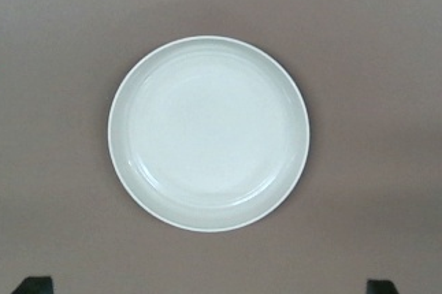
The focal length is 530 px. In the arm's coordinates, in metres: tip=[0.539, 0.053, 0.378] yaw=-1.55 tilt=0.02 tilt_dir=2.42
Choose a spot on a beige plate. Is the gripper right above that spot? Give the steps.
Beige plate: pixel (208, 133)
Going straight down, the gripper lands at: (241, 108)
Offset right in the picture ≈ -0.034 m
Offset up in the picture ≈ -0.025 m
Picture right, in the arm's axes = (cos(yaw), sin(yaw)) = (cos(-1.55), sin(-1.55)) = (0.021, -1.000)
Picture up, in the arm's axes = (-sin(yaw), cos(yaw)) = (1.000, 0.021)
Move = offset right × picture right + offset up × picture up = -0.034 × (0.021, -1.000) + (-0.025) × (1.000, 0.021) = (-0.026, 0.033) m
Target = tip + move = (0.539, 0.053) + (-0.026, 0.033) = (0.513, 0.086) m
Distance to move = √((-0.026)² + 0.033²) = 0.042 m
Lined up (within 0.02 m)? 0.042 ≥ 0.02, so no
